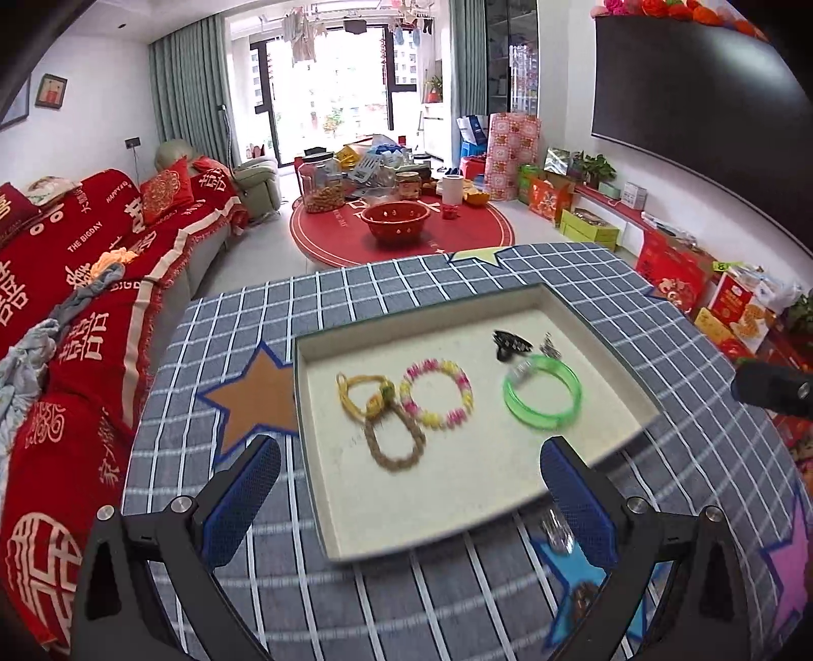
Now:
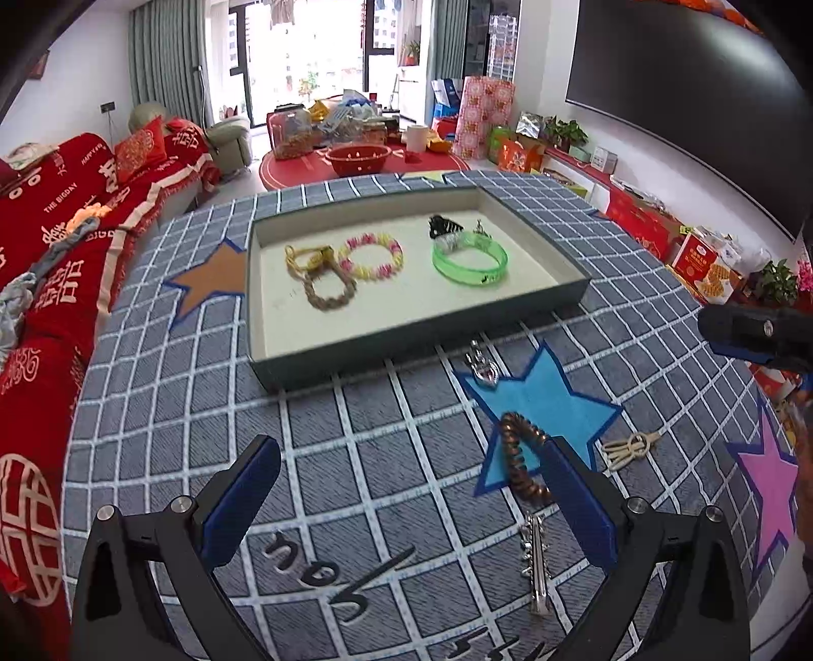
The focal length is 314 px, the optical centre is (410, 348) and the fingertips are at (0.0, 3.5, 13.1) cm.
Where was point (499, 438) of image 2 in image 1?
[568, 601]
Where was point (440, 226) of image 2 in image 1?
[507, 343]
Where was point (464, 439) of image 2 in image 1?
[537, 606]
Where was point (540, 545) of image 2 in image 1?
out of view
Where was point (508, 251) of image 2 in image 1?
[579, 375]
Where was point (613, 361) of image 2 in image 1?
[675, 498]
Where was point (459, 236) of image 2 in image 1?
[530, 362]
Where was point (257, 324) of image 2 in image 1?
[320, 497]
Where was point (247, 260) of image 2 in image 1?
[295, 391]
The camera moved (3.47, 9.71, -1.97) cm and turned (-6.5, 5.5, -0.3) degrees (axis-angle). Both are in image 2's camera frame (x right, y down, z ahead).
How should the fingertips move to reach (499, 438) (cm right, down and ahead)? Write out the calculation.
Same point in image 1: (568, 601)
Lens distortion: too large to triangulate
Estimated depth ≈ 18.8 cm
Right of the camera ≈ 5.7 cm
Down from the camera ≈ 5.7 cm
Offset = (right, down, depth) - fingertips = (5.7, 5.7, 18.8) - (0.0, 3.5, 13.1) = (5.7, 2.2, 5.7) cm
Between the fingers? no
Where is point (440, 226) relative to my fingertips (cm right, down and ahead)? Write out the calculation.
Same point in image 1: (507, 343)
Lens distortion: too large to triangulate
Estimated depth ≈ 32.3 cm
Right of the camera ≈ 3.3 cm
Down from the camera ≈ -13.3 cm
Offset = (right, down, depth) - fingertips = (3.3, -13.3, 32.3) - (0.0, 3.5, 13.1) = (3.3, -16.8, 19.2) cm
Between the fingers? no
